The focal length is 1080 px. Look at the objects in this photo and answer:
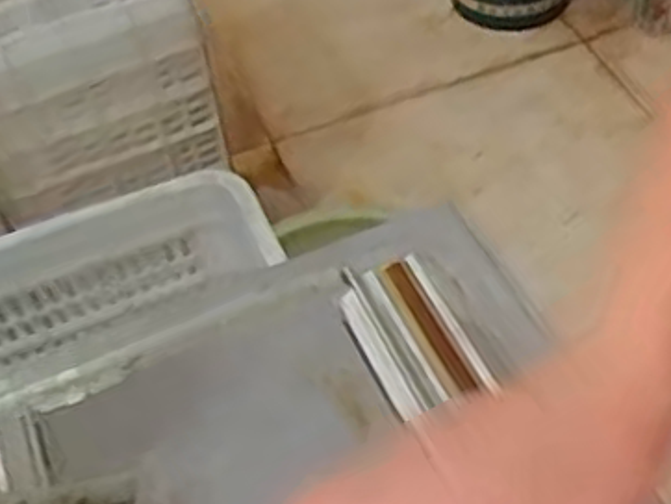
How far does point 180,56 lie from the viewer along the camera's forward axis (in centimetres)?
129.2

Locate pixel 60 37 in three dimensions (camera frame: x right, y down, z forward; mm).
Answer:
(-321, -250, 1281)

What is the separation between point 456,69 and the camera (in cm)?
205.1

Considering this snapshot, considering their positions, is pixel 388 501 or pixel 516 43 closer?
pixel 388 501

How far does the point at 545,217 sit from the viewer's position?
1.66m

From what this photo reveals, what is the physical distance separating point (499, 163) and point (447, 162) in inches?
3.51

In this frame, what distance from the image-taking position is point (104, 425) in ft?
1.68

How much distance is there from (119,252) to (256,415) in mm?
534

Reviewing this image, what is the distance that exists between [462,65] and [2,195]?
101.4 cm

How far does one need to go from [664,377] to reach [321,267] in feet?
0.94

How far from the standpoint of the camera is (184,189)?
980 mm

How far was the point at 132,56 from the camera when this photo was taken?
1.25m

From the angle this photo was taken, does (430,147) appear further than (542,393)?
Yes

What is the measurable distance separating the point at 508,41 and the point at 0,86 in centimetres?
110.4

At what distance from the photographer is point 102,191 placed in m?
1.39

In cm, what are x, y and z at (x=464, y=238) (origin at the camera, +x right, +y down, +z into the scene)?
(7.4, -0.8, 61.9)

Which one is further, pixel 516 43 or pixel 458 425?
pixel 516 43

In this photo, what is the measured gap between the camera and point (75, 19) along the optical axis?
4.260 ft

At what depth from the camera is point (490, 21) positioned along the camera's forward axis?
6.770 feet

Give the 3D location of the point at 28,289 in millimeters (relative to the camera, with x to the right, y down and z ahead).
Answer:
(-282, 35, 1006)

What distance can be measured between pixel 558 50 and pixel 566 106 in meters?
0.19

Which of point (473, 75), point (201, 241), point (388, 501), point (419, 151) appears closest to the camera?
point (388, 501)

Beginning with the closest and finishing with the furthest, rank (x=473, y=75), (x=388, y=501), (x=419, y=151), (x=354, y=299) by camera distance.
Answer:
(x=388, y=501)
(x=354, y=299)
(x=419, y=151)
(x=473, y=75)
